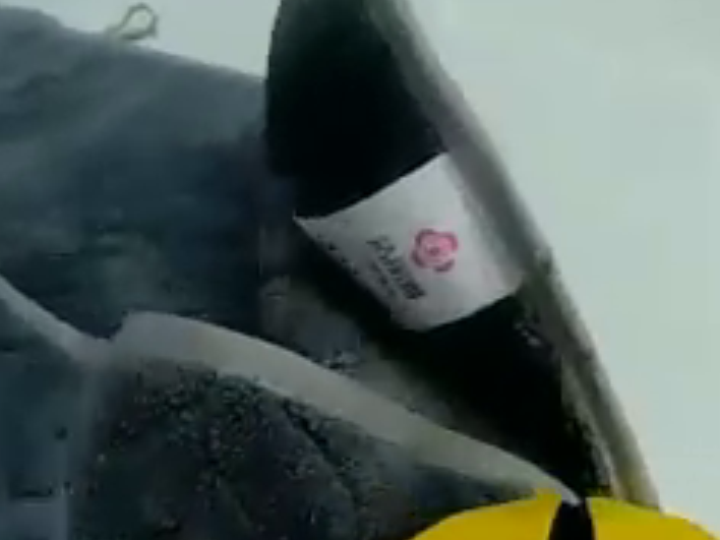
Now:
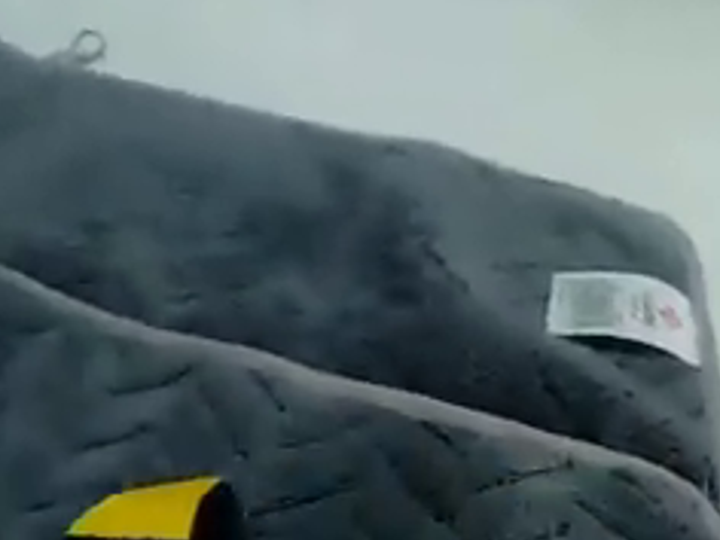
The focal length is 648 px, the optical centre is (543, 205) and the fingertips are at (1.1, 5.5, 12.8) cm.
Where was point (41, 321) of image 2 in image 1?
[8, 321]
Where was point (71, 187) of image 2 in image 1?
[80, 167]
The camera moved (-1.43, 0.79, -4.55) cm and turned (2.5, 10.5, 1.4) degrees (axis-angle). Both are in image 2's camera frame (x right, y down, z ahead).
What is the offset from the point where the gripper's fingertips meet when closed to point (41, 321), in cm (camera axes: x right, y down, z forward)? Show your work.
Same point in image 1: (8, 321)
Lens distortion: too large to triangulate
Depth: about 14.3 cm
Right of the camera: about -14.5 cm
Down from the camera: about 3.4 cm
Offset = (right, down, depth) - fingertips = (-14.5, 3.4, 14.3) - (1.1, 5.5, 12.8) = (-15.6, -2.1, 1.5) cm
Would the fingertips close on that exact spot? no
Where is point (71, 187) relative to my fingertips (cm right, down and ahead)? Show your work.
Same point in image 1: (80, 167)
Lens distortion: large, but it mostly cancels out here
Without the rotation = (80, 167) rotated by (-2.5, -10.5, -1.4) degrees = (-129, 206)
Disparity in x = -129 - 71 = -200 px
Pixels from centre = -129 - 543 = -672 px
Depth = (focal length * move right - pixels from centre * move ahead) / disparity = (648 * (-1.43) - (-672) * (-4.55)) / (-200) = (-926.64 - 3057.6) / (-200) = -3984.24 / (-200) = 19.9 cm
Right of the camera: about -18.0 cm
Down from the camera: about -0.7 cm
Offset = (right, down, depth) - fingertips = (-18.0, -0.7, 19.9) - (1.1, 5.5, 12.8) = (-19.1, -6.2, 7.1) cm
Would the fingertips close on that exact spot? no
